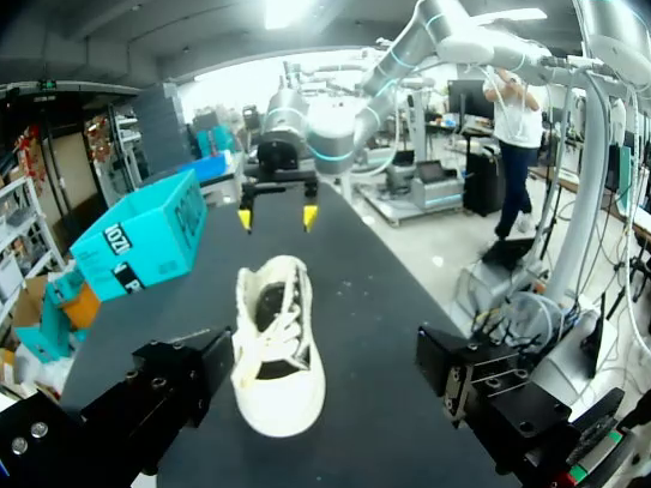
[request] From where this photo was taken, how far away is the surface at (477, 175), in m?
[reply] 1.845 metres
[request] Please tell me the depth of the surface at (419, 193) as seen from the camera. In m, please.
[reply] 2.007 metres
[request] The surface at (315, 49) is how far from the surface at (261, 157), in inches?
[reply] 196.8 inches
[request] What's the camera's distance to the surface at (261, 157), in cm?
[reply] 39.7 centimetres
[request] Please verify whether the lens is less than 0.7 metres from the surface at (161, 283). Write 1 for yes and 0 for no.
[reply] 1
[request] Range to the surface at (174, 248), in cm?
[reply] 45.5 centimetres
